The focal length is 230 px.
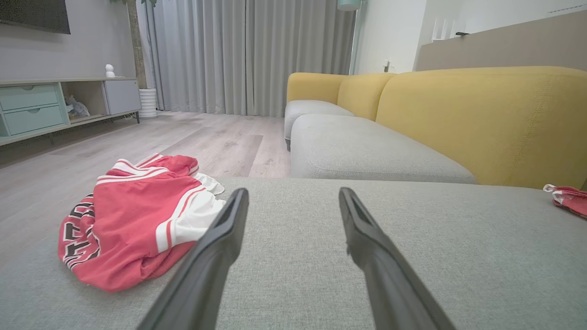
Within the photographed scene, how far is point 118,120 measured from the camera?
2694 millimetres

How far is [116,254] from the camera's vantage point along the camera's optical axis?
214 mm

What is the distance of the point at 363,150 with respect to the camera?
0.78m

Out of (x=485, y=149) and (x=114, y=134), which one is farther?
(x=114, y=134)

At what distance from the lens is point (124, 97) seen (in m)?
2.31

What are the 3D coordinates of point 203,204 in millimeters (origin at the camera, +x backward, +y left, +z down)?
(-302, 118, 52)

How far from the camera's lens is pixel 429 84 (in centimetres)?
111.8

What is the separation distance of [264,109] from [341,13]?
1733 millimetres

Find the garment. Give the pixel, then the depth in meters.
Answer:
(131,218), 0.261 meters

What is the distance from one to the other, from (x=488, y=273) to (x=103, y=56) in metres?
3.42

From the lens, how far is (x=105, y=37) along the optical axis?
8.069 ft

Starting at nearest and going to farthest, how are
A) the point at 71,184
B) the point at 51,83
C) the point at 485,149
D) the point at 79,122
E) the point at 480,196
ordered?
the point at 480,196 → the point at 485,149 → the point at 71,184 → the point at 51,83 → the point at 79,122

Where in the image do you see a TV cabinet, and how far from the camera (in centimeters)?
(47, 104), 153.3 centimeters

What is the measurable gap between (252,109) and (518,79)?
3.31m

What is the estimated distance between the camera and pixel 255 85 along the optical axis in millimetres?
3552

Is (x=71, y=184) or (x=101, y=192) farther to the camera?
(x=71, y=184)

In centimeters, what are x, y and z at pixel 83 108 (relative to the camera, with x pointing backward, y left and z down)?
(-202.6, 189.1, -50.8)

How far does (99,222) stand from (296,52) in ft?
11.93

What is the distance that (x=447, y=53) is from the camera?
4.698 feet
